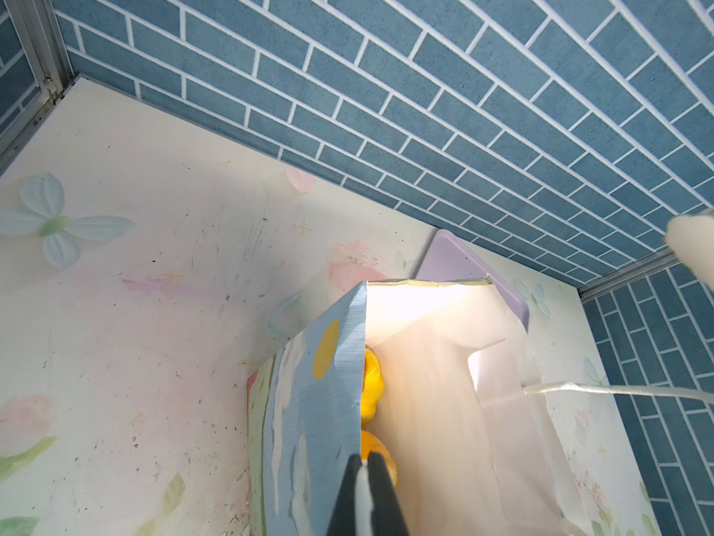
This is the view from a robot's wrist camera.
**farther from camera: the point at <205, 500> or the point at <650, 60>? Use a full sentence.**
Comparing the point at <650, 60> and the point at <205, 500>, the more distant object is the point at <650, 60>.

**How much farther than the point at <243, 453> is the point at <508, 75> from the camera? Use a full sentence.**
From the viewpoint, the point at <508, 75> is farther than the point at <243, 453> by approximately 116 millimetres.

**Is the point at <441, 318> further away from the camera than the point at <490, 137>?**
No

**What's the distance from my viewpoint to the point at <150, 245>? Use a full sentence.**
The estimated depth of the point at <150, 245> from the camera is 384 millimetres.

